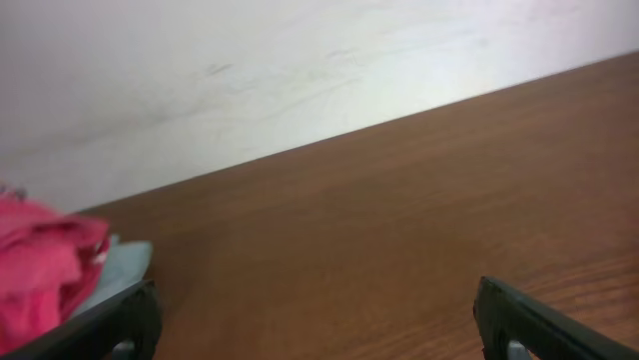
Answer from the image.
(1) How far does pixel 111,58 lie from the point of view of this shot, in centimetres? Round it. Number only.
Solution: 47
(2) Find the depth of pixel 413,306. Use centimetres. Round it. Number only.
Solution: 31
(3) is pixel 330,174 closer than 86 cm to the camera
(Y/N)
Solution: Y
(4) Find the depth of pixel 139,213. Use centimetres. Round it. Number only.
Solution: 55
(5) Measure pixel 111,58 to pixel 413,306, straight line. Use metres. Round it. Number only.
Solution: 0.52
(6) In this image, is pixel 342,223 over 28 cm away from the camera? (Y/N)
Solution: Y
